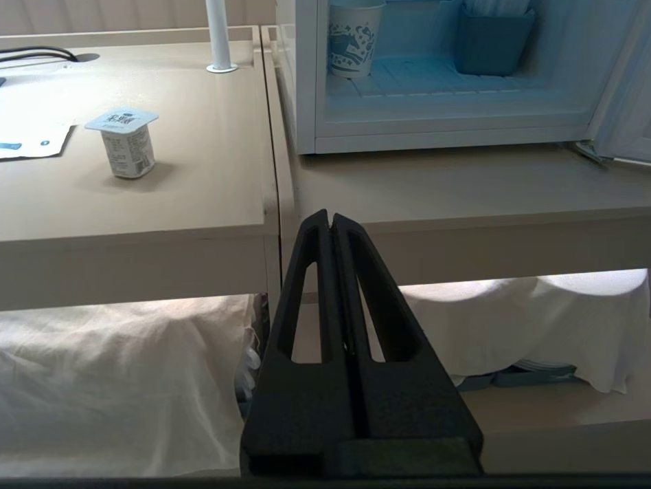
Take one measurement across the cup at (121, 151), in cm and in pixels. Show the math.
True size ≈ 7.9 cm
Edge pixels: (121, 108), (121, 178)
Size in the image = 178 − 108 = 70 px
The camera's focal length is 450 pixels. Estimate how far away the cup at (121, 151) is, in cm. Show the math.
Depth = focal length × true size ÷ size in the image = 450 × 7.9 ÷ 70 = 50.8 cm
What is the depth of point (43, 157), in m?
0.56
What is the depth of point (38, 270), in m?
0.46
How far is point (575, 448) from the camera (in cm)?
87.3
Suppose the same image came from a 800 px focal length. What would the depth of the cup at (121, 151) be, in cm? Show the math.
Depth = focal length × true size ÷ size in the image = 800 × 7.9 ÷ 70 = 90.3 cm
